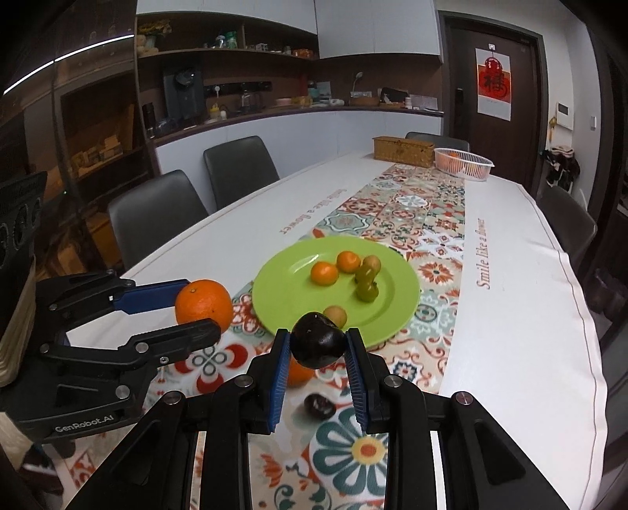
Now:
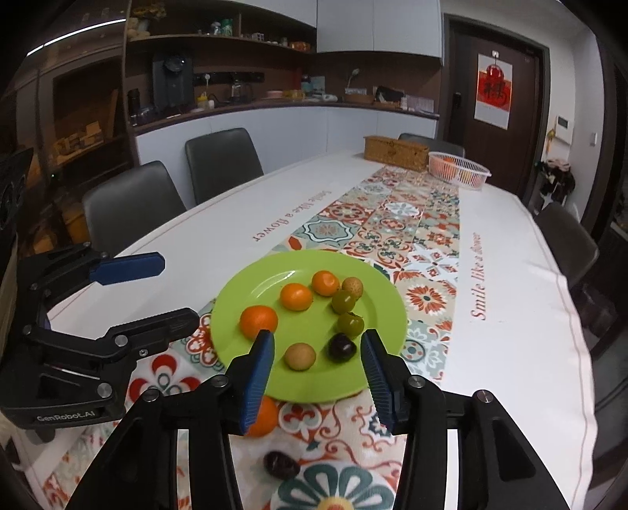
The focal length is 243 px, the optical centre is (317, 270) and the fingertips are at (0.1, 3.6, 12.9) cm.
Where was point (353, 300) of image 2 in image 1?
[373, 273]
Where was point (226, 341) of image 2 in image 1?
[267, 311]
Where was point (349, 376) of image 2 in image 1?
[374, 331]
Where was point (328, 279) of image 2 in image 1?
[351, 257]
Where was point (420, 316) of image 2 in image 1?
[431, 286]
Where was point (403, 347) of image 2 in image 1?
[416, 310]
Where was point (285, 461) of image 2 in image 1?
[323, 402]
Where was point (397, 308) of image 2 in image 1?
[410, 281]
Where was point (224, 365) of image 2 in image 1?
[267, 331]
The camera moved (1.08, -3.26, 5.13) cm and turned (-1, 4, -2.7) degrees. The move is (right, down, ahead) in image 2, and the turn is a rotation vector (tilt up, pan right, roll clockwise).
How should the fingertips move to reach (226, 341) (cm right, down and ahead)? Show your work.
Match in image 1: (267, 311)
Lens distortion: too large to triangulate
Depth ≈ 22.7 cm
Right of the camera ≈ -9.3 cm
Down from the camera ≈ 7.3 cm
From the fingertips = (right, down, depth) - fingertips = (-9.3, 7.3, 22.7) - (0.1, 3.6, 12.9) = (-9.4, 3.7, 9.8) cm
Would closing now pinch that exact spot? no
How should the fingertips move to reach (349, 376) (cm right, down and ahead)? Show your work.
Match in image 1: (374, 331)
Lens distortion: too large to triangulate
Depth ≈ 20.1 cm
Right of the camera ≈ 2.8 cm
Down from the camera ≈ 9.5 cm
From the fingertips = (right, down, depth) - fingertips = (2.8, 9.5, 20.1) - (0.1, 3.6, 12.9) = (2.7, 5.9, 7.2) cm
Would closing now pinch that exact spot? no
